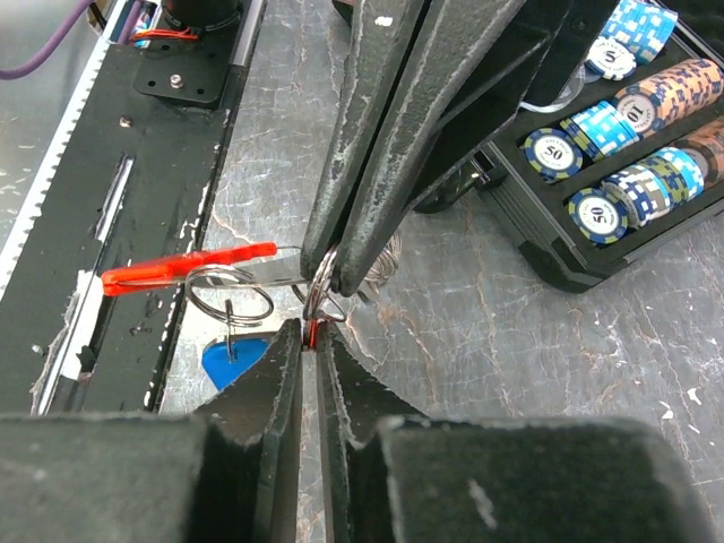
Depth to pixel x=233, y=421, please. In inches, please. Just the number.
3
Determine whether pixel x=487, y=410 is positioned farther from the camera than pixel x=451, y=33. (yes/no)
yes
Q: distance between pixel x=487, y=410 and pixel x=715, y=286, in inches? Just the number.
8
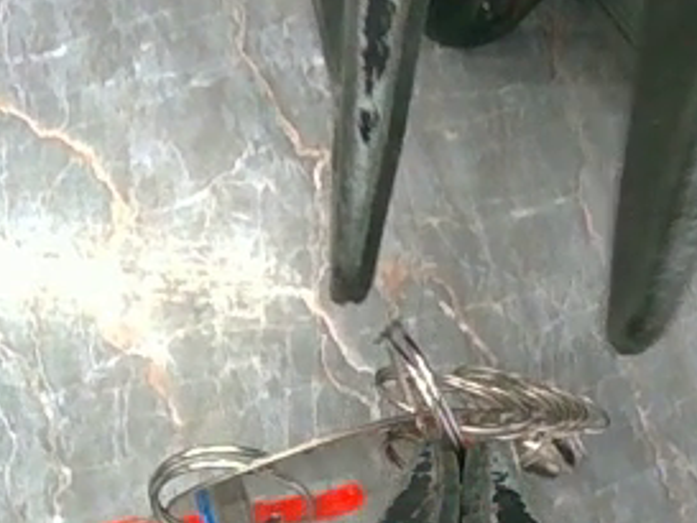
Depth to pixel x=665, y=401, please. In inches, please. Just the number.
14
Determine whether pixel x=302, y=77 is positioned farther from the camera than pixel x=690, y=197. (yes/no)
yes
Q: distance between pixel x=197, y=406 and pixel x=302, y=77, in inches? Just the number.
5
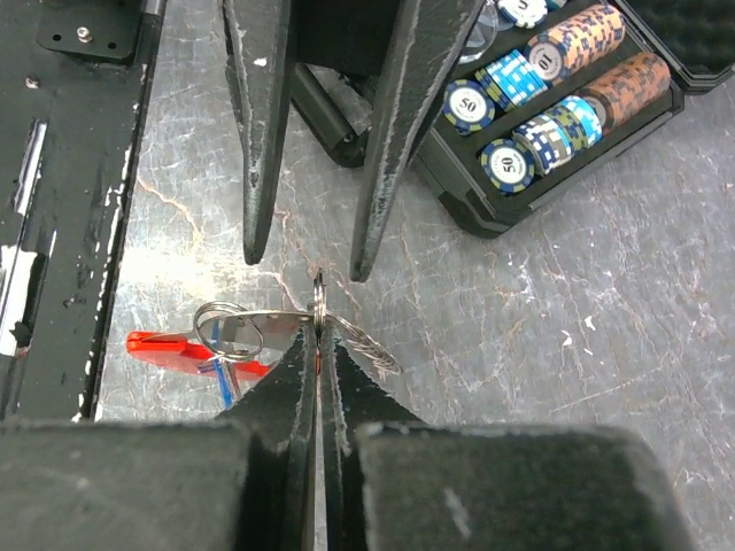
Depth to pixel x=628, y=185, please. In inches, please. Just the number.
17
Determine whether pixel x=285, y=219 is positioned farther from the camera than pixel x=357, y=260. (yes/no)
yes
Q: distance between pixel x=312, y=24 and pixel x=190, y=285, in inches? Just the number.
9
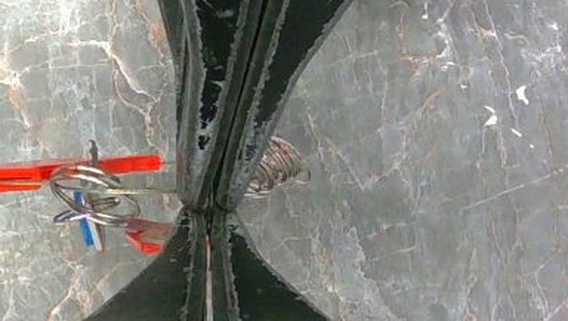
Depth to pixel x=481, y=196, please. In inches, please. Just the number.
15
Determine whether pixel x=370, y=201 is positioned farther from the camera than pixel x=286, y=8. (yes/no)
yes
Q: distance between pixel x=367, y=42 and pixel x=398, y=261, in inches? Just the number.
5
